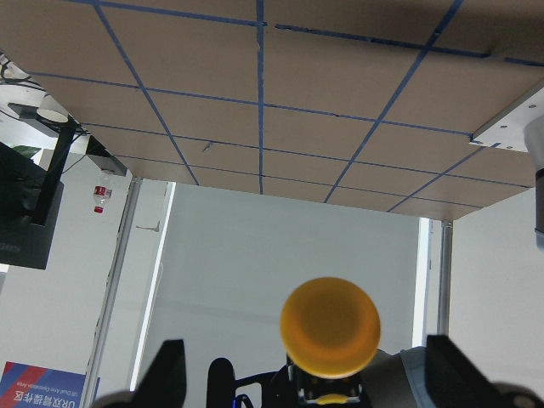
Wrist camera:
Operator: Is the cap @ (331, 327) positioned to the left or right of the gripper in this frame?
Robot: Right
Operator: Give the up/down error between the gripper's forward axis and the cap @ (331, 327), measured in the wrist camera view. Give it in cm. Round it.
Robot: Up 1 centimetre
